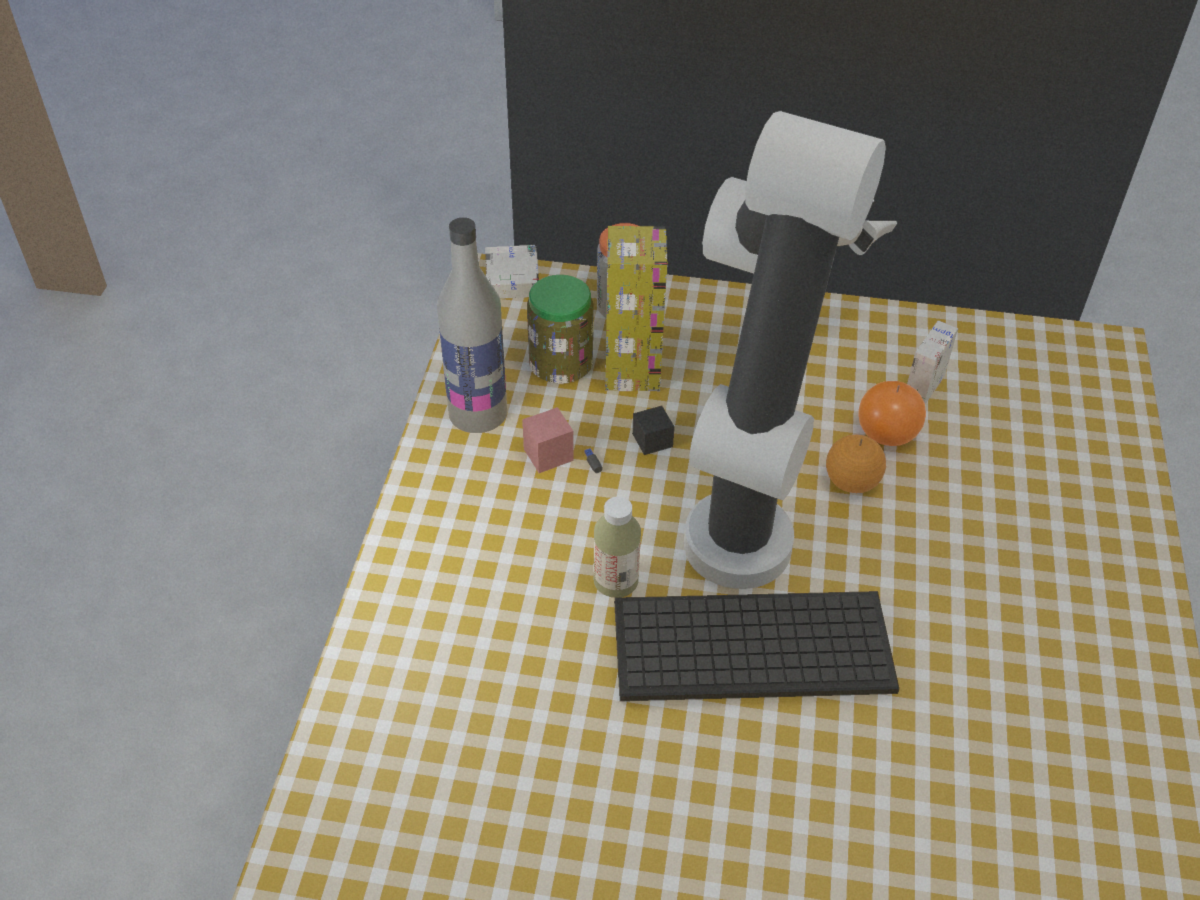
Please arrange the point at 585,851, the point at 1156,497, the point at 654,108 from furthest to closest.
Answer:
the point at 654,108 → the point at 1156,497 → the point at 585,851

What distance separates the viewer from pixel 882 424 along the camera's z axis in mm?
1623

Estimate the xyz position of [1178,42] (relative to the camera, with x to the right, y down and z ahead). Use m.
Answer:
(0.815, -0.574, 1.855)

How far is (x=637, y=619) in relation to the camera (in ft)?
4.811

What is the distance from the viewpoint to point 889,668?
1429 mm

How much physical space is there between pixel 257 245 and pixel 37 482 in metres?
0.766

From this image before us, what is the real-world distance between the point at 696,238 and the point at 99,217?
5.047 feet

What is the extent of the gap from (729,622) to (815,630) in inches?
3.75

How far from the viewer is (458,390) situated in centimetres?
162.9

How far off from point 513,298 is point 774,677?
707 mm

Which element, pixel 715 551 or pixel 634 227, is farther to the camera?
pixel 634 227

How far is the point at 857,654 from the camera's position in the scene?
1438 mm

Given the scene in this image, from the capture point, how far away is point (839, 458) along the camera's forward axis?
1580 millimetres

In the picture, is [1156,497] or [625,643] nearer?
[625,643]

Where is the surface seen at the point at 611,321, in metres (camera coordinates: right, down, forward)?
(0.014, -0.160, 1.643)

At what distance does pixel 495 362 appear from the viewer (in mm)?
1608

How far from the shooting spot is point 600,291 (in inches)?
70.85
